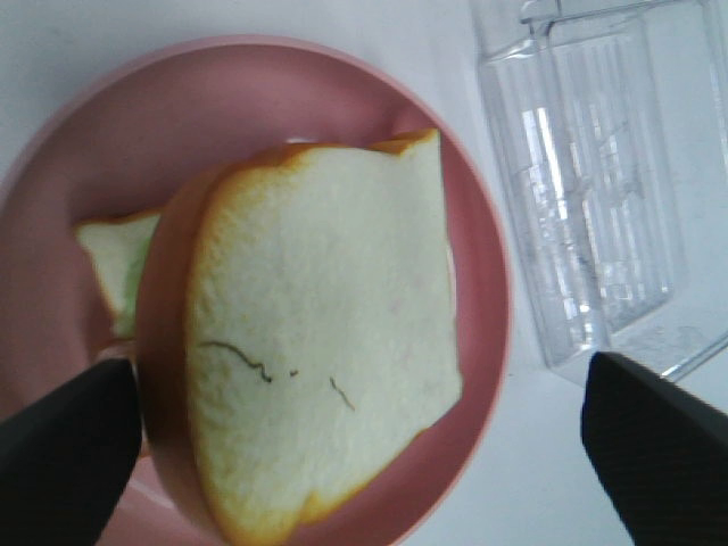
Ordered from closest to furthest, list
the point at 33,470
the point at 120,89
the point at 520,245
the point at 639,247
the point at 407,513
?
the point at 33,470 → the point at 120,89 → the point at 407,513 → the point at 520,245 → the point at 639,247

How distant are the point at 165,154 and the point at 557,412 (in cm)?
25.3

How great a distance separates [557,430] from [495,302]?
0.112 meters

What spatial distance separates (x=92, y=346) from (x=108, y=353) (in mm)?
20

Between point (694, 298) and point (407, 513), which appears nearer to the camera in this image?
point (407, 513)

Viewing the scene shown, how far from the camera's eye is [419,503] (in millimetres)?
246

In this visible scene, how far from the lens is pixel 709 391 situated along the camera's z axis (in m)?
0.397

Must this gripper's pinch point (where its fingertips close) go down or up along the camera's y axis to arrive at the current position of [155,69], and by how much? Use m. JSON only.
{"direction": "up", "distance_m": 0.090}

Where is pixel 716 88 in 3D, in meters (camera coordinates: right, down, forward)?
(0.227, -0.103, 0.363)

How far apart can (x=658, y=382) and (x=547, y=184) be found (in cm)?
21.9

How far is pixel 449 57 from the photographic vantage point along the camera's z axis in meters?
0.275

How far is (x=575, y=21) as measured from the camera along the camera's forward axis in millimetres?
313

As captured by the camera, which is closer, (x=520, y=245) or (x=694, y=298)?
(x=520, y=245)

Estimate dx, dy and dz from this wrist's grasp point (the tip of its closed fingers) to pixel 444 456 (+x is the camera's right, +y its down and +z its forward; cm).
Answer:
(3.7, 6.3, 13.5)

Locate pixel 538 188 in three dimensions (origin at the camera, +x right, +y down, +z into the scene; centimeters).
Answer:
(9.6, -3.2, 30.5)

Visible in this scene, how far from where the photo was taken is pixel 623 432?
10.6 cm

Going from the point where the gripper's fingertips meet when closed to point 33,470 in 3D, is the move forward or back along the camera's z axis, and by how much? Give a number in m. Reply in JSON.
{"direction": "back", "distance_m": 0.037}

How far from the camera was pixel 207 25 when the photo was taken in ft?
0.715

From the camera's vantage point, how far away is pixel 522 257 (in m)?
0.303

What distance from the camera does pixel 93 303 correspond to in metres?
0.197

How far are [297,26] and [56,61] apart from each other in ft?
0.305

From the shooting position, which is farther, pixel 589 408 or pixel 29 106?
pixel 29 106

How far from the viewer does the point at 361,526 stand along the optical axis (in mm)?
241

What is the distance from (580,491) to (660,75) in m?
0.259

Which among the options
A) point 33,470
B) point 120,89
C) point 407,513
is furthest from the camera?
point 407,513

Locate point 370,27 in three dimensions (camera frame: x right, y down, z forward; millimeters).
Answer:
(4, -99, 253)

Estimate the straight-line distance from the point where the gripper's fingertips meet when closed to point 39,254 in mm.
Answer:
126
